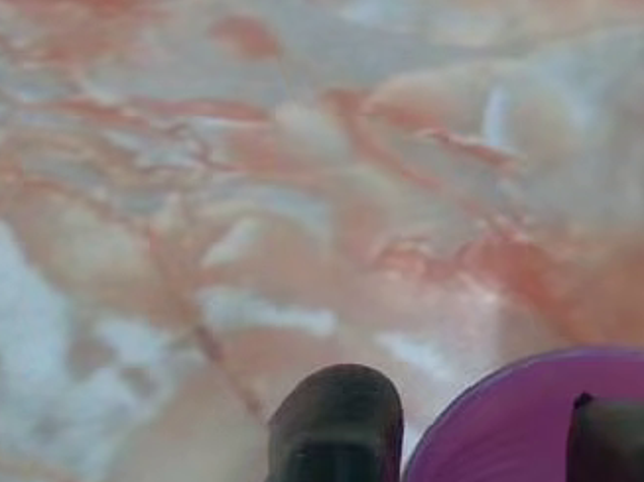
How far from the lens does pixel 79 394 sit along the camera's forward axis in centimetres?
20.8

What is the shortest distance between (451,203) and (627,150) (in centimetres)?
7.7

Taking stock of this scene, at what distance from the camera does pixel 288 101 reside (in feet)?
0.94

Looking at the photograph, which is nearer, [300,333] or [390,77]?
[300,333]

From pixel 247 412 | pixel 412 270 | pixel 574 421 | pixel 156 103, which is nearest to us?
pixel 574 421

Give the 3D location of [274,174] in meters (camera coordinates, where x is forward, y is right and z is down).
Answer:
(0.263, -0.014, -0.021)

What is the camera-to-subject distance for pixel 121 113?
0.27 m

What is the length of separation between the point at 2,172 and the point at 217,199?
6.4 cm

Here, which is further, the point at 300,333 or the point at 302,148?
the point at 302,148

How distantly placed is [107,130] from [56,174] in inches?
0.93

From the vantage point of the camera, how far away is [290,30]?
311 mm

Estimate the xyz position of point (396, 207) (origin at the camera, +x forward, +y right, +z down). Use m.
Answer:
(0.258, 0.025, -0.010)

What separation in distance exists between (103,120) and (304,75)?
0.234 feet

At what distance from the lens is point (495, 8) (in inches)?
13.15

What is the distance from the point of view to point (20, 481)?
192 mm

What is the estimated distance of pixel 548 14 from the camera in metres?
0.34

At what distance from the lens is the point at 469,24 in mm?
325

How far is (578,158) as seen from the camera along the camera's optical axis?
0.922ft

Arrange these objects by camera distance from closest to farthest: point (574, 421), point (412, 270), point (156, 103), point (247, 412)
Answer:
point (574, 421) < point (247, 412) < point (412, 270) < point (156, 103)

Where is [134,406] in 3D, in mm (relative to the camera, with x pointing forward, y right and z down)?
(206, -47, 43)

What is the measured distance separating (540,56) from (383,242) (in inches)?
4.80

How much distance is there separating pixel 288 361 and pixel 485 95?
0.14 metres

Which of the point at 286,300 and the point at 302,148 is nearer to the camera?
the point at 286,300
